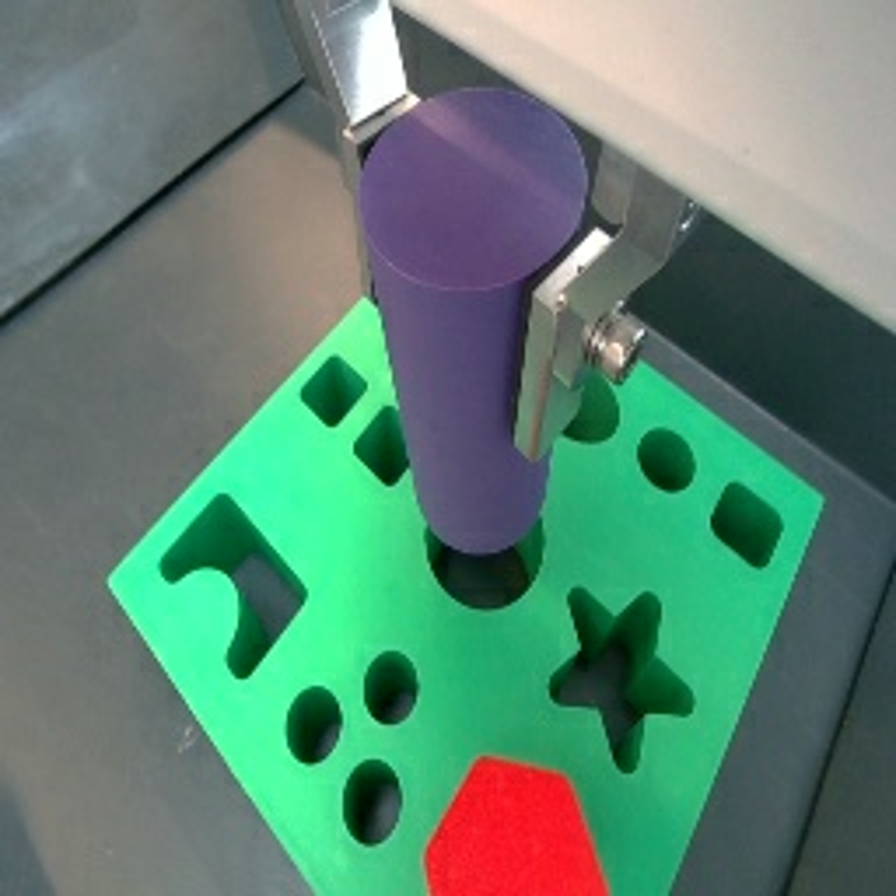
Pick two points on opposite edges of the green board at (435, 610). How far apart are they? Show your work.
Real size: about 24.5 cm
Opposite edges: (178, 508), (734, 729)
Apparent size = sqrt((734 - 178)^2 + (729 - 508)^2) = 598 px
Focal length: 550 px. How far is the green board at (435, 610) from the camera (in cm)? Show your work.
Distance from the camera = focal length * real size / apparent size = 550 * 24.5 / 598 = 22.5 cm
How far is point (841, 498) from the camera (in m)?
0.30
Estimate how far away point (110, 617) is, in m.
0.28
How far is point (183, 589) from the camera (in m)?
0.24
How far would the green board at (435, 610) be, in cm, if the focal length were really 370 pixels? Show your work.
Distance from the camera = focal length * real size / apparent size = 370 * 24.5 / 598 = 15.2 cm
